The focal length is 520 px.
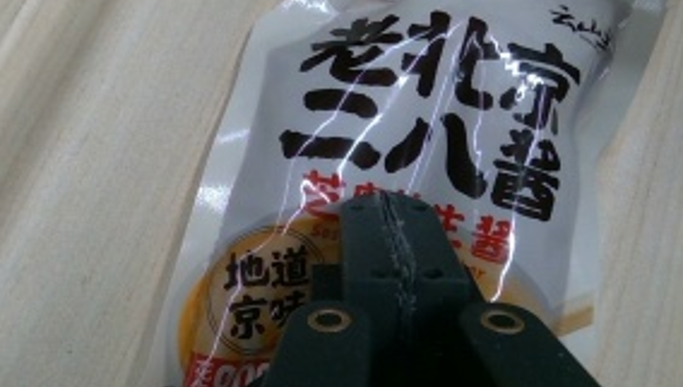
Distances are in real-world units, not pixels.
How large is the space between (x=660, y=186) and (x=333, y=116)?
0.288 feet

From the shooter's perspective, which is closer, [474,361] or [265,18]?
[474,361]

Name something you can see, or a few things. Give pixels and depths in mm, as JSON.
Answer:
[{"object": "table", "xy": [8, 215], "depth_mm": 105}, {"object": "white sauce pouch", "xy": [429, 143], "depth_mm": 103}]

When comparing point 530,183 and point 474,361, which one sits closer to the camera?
point 474,361

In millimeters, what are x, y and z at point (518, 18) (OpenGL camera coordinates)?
(37, 37, -110)

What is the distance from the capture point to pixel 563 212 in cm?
10.7

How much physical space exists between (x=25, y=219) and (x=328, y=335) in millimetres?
76

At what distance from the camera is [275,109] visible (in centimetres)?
10.6

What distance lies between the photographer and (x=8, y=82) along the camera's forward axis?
113mm

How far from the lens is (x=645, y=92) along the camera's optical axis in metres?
0.139

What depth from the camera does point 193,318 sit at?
0.098 metres

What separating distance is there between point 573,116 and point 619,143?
2.9cm

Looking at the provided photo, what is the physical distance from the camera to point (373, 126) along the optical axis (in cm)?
10.3

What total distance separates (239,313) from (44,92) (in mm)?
66

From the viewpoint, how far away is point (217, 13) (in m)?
0.126

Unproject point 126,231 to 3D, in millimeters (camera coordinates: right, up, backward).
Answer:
(-45, -8, -108)

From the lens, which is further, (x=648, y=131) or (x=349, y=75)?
(x=648, y=131)

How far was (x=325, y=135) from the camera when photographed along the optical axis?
102mm
